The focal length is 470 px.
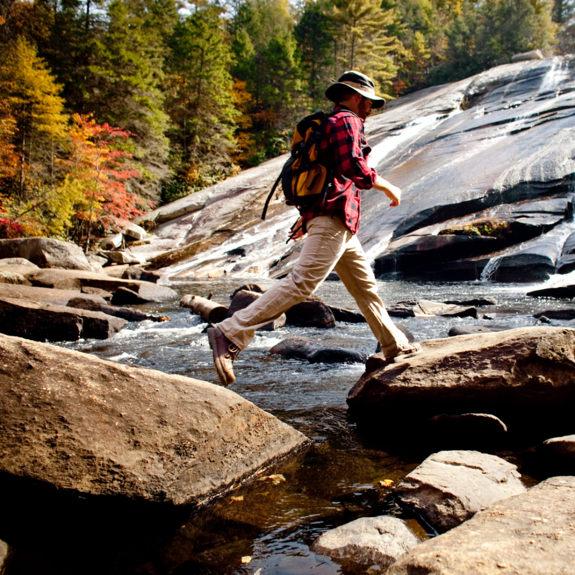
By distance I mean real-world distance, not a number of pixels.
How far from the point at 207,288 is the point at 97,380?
11.5m

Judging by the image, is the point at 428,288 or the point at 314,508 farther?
the point at 428,288

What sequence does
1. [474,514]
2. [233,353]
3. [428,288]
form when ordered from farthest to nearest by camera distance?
[428,288], [233,353], [474,514]

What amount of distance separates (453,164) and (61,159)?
1719 centimetres

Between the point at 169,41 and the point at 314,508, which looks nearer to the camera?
the point at 314,508

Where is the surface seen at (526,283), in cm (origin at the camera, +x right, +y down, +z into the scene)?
(640, -10, 1249)

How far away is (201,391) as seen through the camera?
281cm

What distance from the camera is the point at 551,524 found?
168cm

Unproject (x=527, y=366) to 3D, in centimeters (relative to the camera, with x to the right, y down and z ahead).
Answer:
(159, 53, 310)

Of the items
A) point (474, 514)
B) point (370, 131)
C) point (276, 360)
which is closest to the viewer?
point (474, 514)

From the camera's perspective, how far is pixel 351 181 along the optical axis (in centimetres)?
327

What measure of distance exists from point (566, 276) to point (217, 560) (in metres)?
12.6

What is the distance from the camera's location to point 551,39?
4681cm

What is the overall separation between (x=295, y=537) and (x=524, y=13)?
5031 cm

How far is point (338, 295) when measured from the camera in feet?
39.7

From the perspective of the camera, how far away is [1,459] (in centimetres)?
214

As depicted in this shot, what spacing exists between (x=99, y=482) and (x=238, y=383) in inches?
101

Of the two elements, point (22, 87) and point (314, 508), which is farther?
point (22, 87)

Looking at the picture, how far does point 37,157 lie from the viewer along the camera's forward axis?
2084 cm

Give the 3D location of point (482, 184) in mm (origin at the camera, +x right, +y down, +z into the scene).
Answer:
(6984, -3672, 16719)

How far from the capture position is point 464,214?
16.0 m

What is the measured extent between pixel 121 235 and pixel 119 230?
0.45 m

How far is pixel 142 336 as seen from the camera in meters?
7.33
